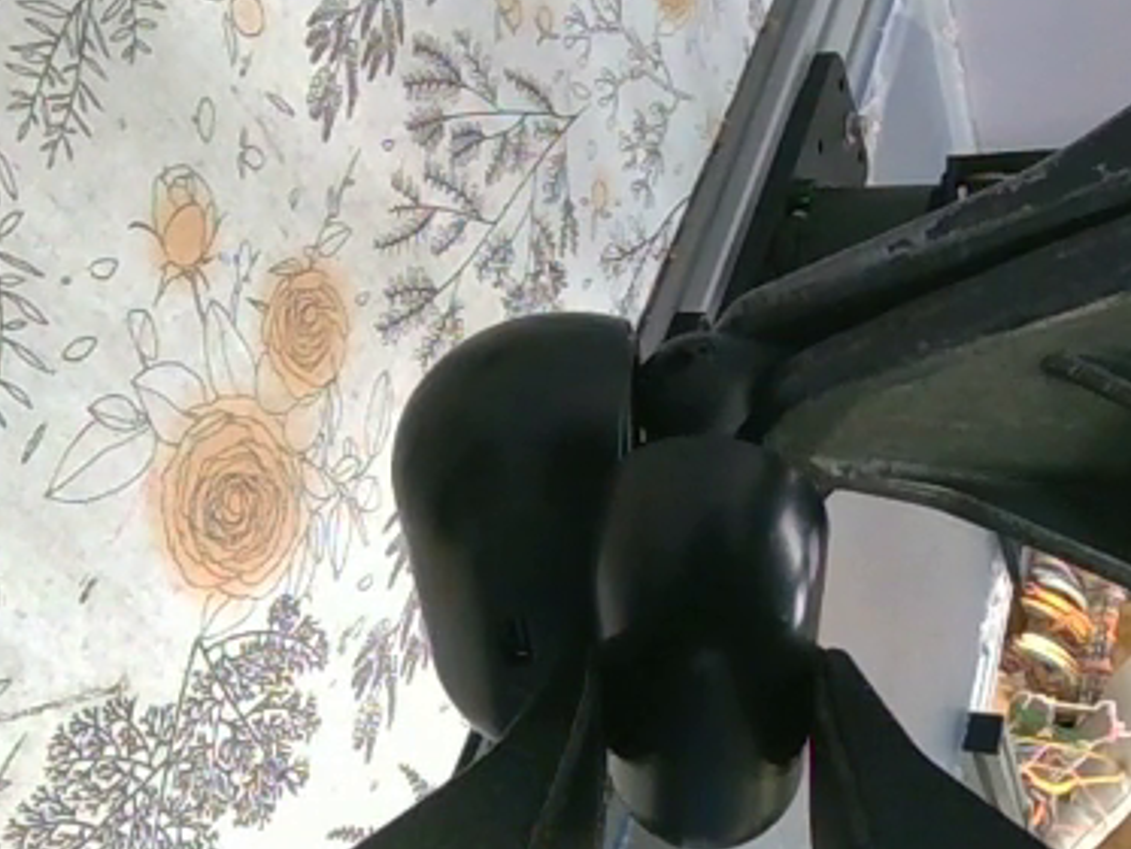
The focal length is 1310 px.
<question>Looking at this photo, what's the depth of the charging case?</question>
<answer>~12.1 centimetres</answer>
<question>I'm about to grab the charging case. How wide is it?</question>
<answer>~2.2 centimetres</answer>
